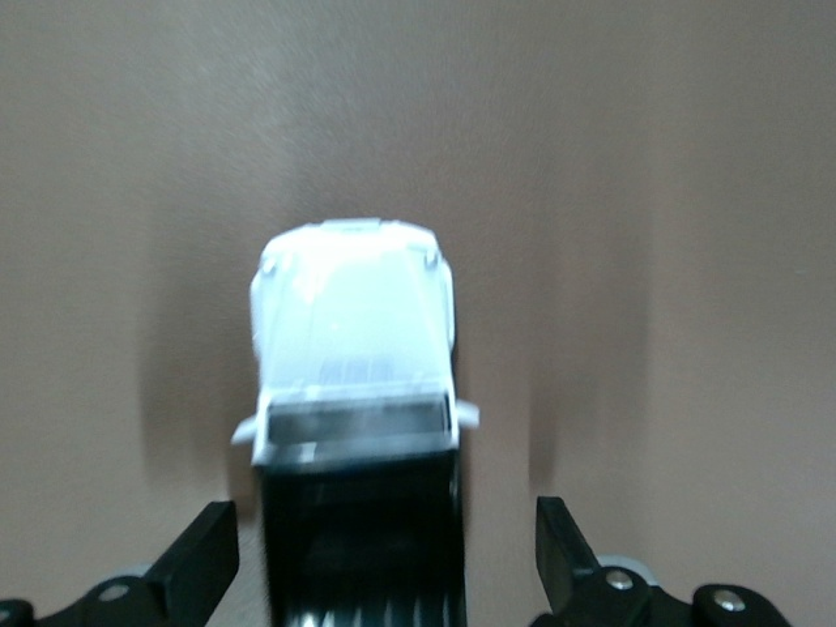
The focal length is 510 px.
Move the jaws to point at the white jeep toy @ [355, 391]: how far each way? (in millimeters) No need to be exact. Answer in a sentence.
You'd go 6 millimeters left and 48 millimeters up.
